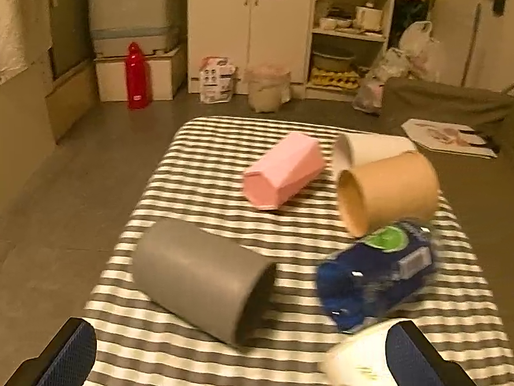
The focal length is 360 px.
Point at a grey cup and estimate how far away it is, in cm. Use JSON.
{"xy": [216, 284], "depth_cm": 23.5}
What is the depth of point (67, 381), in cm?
8.3
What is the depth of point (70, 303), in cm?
88.2
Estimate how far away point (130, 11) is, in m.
1.64
